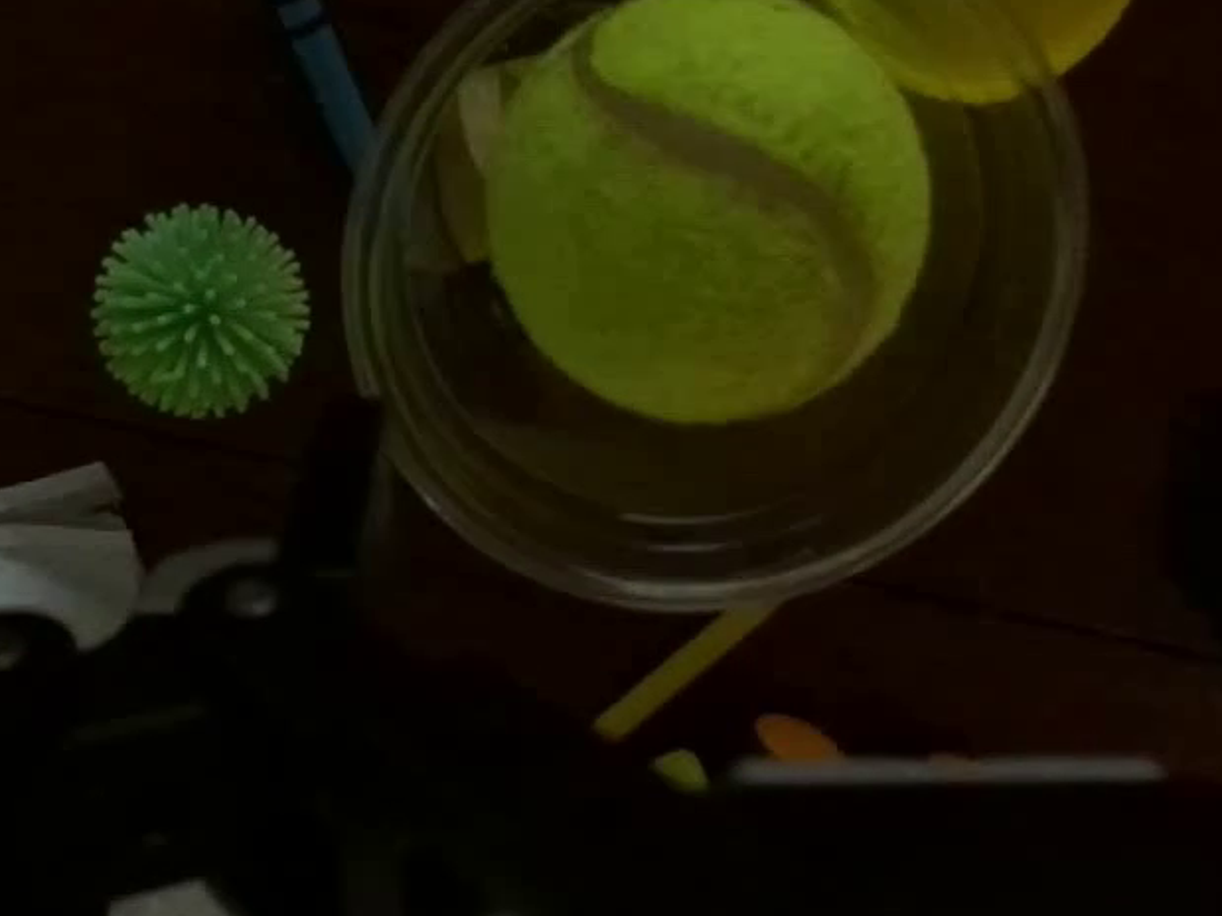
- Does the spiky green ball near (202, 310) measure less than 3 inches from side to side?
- yes
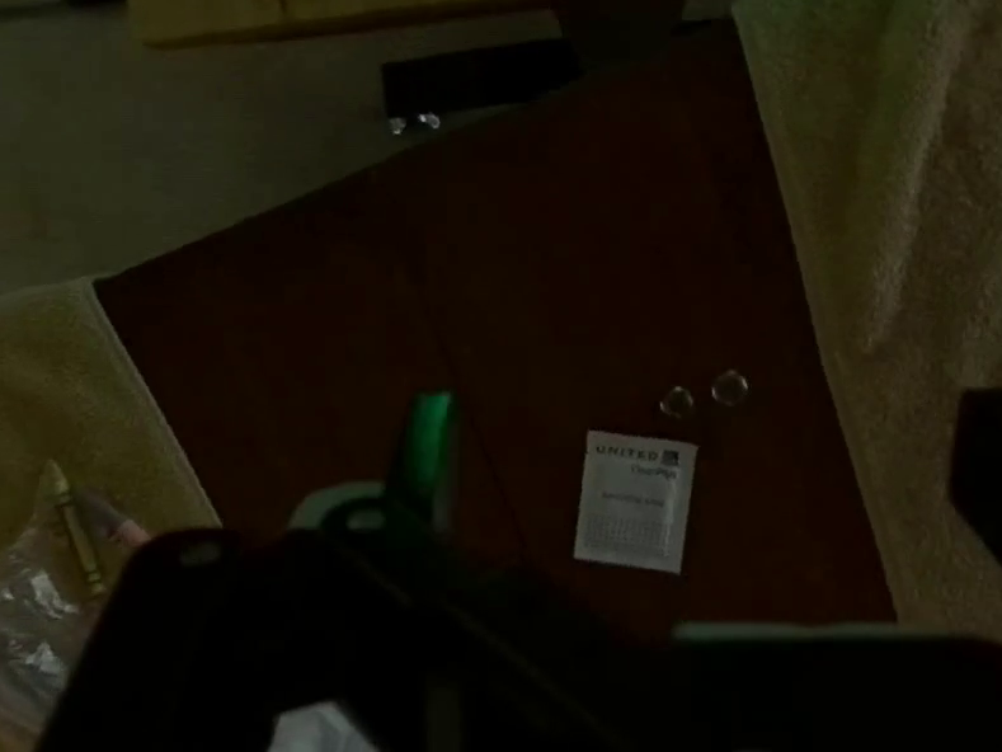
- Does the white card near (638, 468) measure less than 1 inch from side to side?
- no
